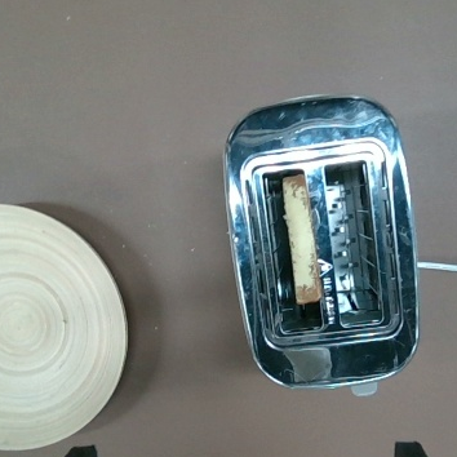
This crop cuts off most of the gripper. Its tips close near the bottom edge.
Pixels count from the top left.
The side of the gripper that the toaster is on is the right.
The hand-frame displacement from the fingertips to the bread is 3.3 centimeters to the right, 4.7 centimeters up and 28.0 centimeters forward.
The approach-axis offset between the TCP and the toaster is 26.5 centimeters.
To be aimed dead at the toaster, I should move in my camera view up.
